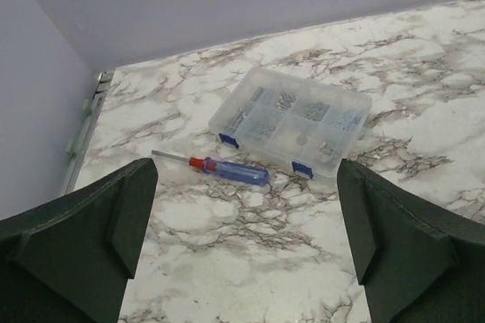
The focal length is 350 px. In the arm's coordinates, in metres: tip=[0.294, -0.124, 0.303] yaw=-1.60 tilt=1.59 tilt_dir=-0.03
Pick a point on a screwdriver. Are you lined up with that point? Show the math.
Screwdriver: pixel (230, 170)
Going straight down, the gripper lands at: (307, 320)
Error right in the picture ≈ -0.090 m
Error up in the picture ≈ 0.185 m
Picture right, in the arm's axes = (cos(yaw), sin(yaw)) = (cos(-1.60), sin(-1.60)) = (-0.029, -1.000)
Picture up, in the arm's axes = (-sin(yaw), cos(yaw)) = (1.000, -0.029)
Move = error right · picture right + error up · picture up = -0.090 · (-0.029, -1.000) + 0.185 · (1.000, -0.029) = (0.188, 0.085) m
Target = tip + move = (0.294, -0.124) + (0.188, 0.085) = (0.482, -0.039) m
Distance to move = √(0.188² + 0.085²) = 0.206 m
Lined up (within 0.02 m)? 0.206 ≥ 0.02, so no
